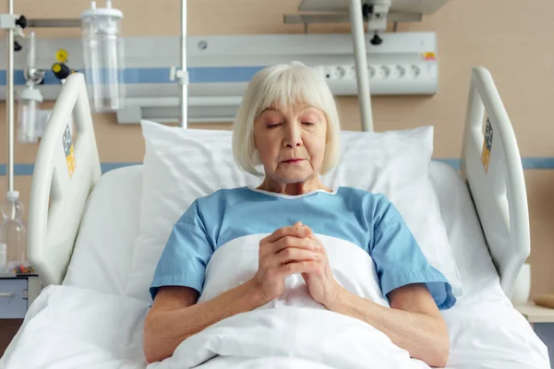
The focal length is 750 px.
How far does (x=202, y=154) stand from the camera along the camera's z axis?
223 centimetres

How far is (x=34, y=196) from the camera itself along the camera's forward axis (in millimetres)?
1818

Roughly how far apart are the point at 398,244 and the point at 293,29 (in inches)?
70.4

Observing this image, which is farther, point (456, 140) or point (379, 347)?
point (456, 140)

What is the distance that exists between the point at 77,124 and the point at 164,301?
93 cm

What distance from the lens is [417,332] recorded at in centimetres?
154

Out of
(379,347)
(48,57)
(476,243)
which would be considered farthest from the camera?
(48,57)

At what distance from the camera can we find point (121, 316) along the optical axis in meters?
1.81

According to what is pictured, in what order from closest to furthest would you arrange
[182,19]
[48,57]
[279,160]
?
[279,160]
[182,19]
[48,57]

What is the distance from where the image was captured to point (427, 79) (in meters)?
3.23

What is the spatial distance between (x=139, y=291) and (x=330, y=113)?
686 mm

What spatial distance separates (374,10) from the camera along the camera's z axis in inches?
119

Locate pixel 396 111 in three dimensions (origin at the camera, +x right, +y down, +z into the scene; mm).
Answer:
(527, -324, 3316)

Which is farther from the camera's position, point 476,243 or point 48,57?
point 48,57

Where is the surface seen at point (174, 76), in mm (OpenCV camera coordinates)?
(-346, -368, 2549)

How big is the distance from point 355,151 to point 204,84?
122 centimetres

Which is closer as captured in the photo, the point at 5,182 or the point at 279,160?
the point at 279,160

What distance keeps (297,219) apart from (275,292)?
33 cm

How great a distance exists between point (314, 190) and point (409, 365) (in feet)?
1.96

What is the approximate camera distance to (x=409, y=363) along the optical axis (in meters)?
1.41

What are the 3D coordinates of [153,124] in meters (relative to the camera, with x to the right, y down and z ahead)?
(-0.38, -0.18, 2.31)

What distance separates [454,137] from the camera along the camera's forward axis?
3322mm

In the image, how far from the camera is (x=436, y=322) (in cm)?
159
